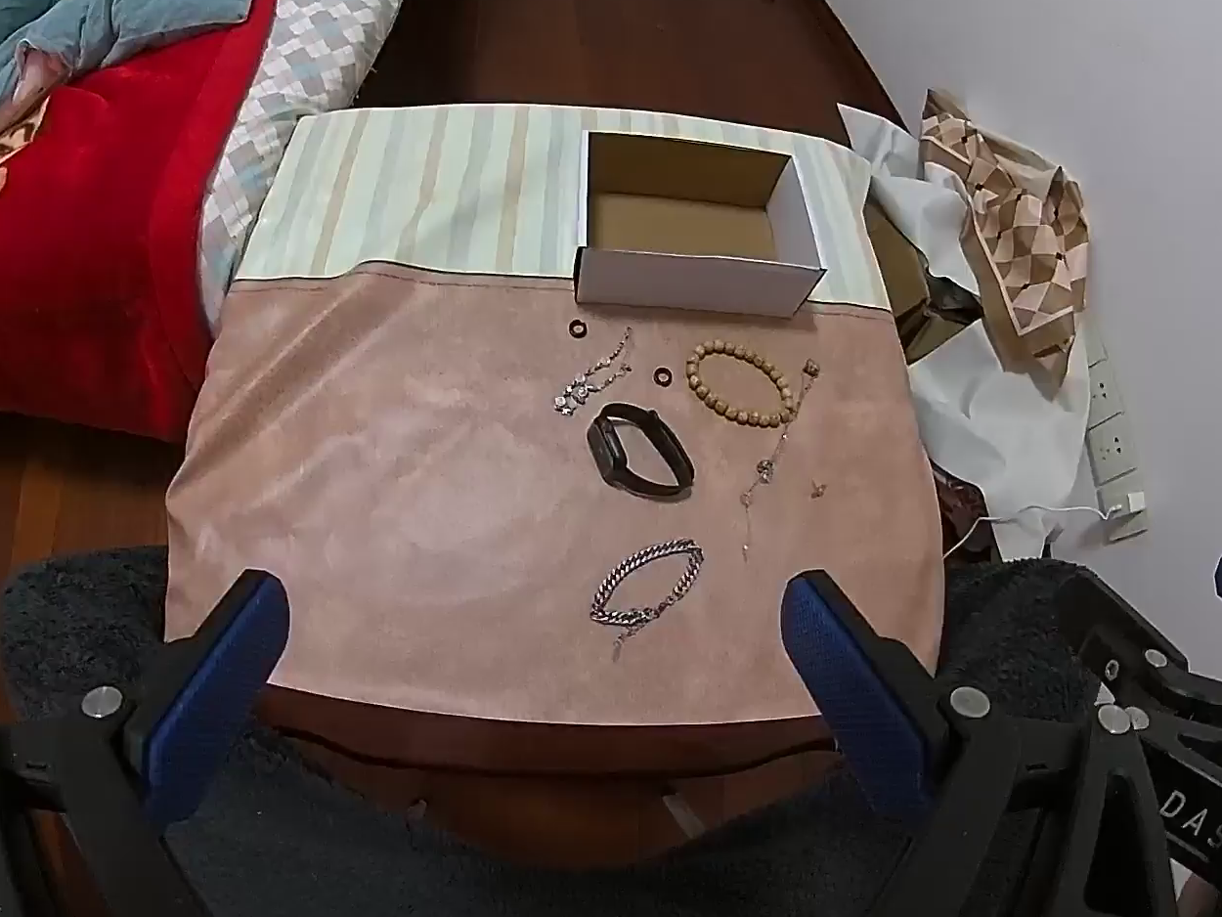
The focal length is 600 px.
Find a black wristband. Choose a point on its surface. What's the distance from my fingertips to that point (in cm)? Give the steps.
Where the fingertips would meet: at (530, 555), depth ≈ 13.1 cm
Black wristband: at (605, 443), depth ≈ 41.0 cm
Ahead = object depth − fingertip depth = 41.0 − 13.1 = 27.9 cm
Right of the fingertips ≈ 5.1 cm
Down from the fingertips ≈ -0.4 cm
Total distance = √(ahead² + right² + down²) = √(27.9² + 5.1² + (-0.4)²) = 28.4 cm
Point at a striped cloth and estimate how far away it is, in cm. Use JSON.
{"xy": [426, 187], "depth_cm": 50.6}
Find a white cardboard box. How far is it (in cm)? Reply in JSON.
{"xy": [703, 227], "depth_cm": 48.8}
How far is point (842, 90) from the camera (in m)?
1.248
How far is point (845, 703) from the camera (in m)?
0.082
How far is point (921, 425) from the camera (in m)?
0.767
